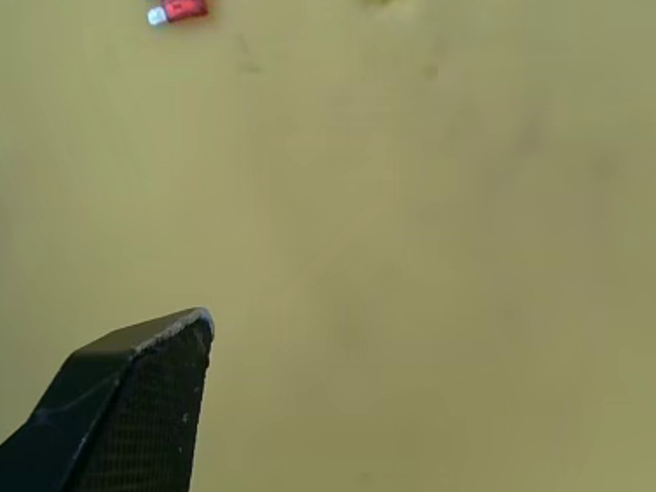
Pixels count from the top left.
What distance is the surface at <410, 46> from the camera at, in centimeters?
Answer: 19.9 cm.
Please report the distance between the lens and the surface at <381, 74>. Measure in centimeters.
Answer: 19.9 cm.
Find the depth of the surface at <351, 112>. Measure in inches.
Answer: 7.8 in.
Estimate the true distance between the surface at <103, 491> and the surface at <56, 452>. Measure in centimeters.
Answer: 0.6 cm.
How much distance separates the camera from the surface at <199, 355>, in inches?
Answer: 4.0 in.
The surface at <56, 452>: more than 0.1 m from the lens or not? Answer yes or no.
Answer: No.
